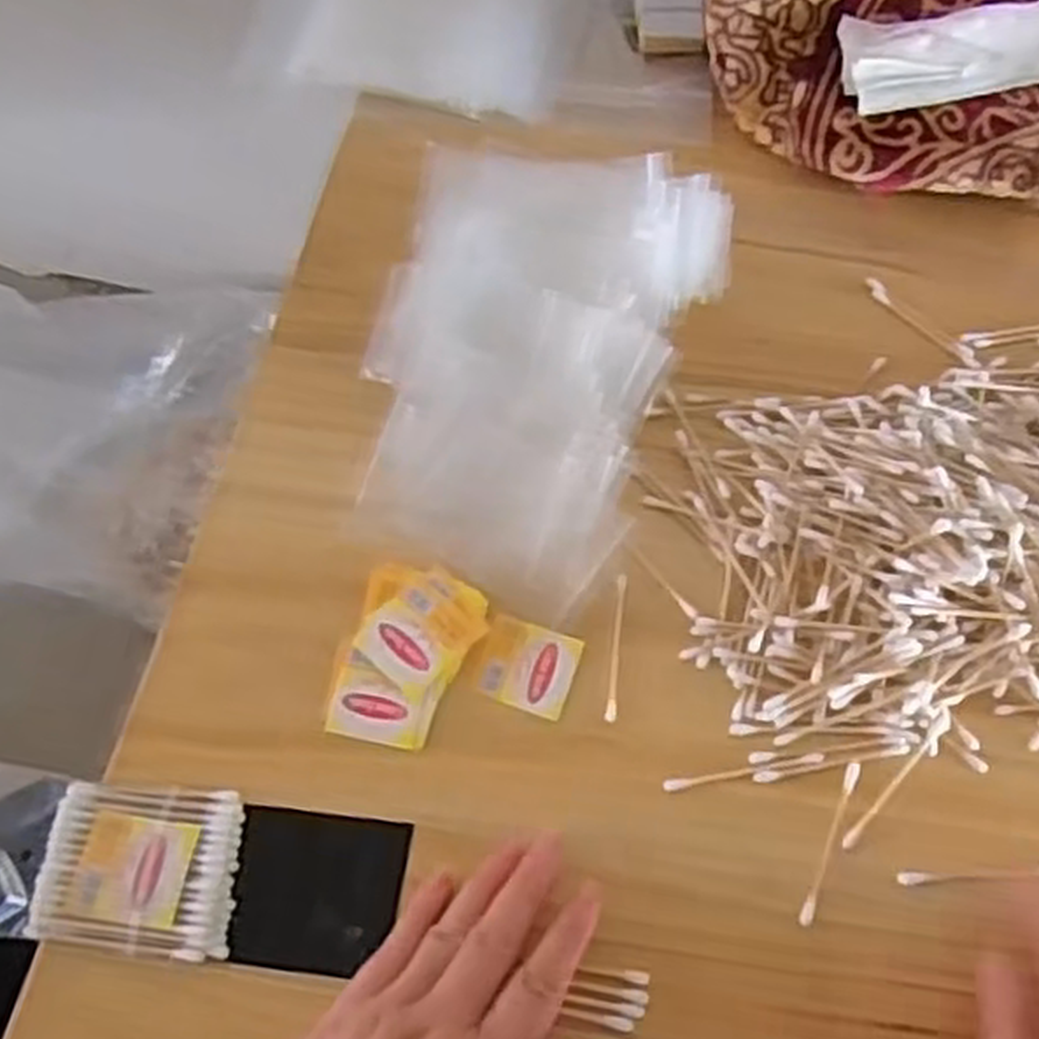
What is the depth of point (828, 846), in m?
0.463
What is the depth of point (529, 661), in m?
0.498
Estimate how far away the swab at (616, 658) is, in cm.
50.5
